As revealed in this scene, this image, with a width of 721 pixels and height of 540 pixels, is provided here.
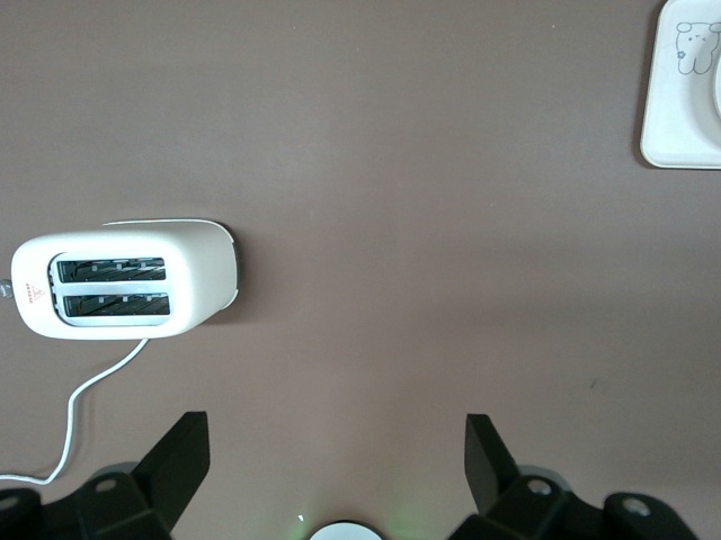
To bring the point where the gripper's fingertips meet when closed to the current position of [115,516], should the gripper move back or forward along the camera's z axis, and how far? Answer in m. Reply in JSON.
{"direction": "back", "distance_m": 0.069}

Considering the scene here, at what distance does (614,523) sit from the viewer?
0.092 metres

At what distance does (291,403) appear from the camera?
686 millimetres

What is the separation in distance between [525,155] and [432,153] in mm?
129

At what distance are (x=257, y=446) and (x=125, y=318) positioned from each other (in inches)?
12.29

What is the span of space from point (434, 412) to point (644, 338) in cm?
33.0

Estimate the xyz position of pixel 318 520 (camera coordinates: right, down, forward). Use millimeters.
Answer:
(-76, 410, 723)

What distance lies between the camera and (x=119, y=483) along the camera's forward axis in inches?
4.19

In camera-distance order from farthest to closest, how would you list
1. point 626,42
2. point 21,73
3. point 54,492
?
point 54,492 → point 21,73 → point 626,42

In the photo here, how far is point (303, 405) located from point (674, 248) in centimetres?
59.2

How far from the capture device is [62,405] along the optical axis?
705mm

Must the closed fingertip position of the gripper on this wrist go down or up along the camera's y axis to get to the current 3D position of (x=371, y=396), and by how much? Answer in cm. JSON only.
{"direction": "down", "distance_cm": 12.7}

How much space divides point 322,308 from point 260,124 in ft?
0.916

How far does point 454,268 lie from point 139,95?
0.513 m

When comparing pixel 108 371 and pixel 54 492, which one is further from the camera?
pixel 54 492

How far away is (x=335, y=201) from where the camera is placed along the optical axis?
62.6 cm

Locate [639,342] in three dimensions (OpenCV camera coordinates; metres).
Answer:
(0.406, 0.100, 0.640)

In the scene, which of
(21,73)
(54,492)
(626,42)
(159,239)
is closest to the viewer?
(159,239)

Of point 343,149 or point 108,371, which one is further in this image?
point 108,371

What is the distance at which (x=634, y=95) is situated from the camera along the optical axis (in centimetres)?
58.0

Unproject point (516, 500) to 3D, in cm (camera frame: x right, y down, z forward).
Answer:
(3.5, 5.3, 10.1)

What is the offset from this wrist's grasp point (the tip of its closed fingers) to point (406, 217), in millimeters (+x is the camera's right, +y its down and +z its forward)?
(70, -144, 460)

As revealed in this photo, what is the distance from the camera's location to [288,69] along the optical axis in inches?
23.48

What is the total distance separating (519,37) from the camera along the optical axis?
0.575 metres

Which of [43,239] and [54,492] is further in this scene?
[54,492]

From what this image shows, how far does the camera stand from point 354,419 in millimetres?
685

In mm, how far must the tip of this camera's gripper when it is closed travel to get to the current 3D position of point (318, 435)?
568
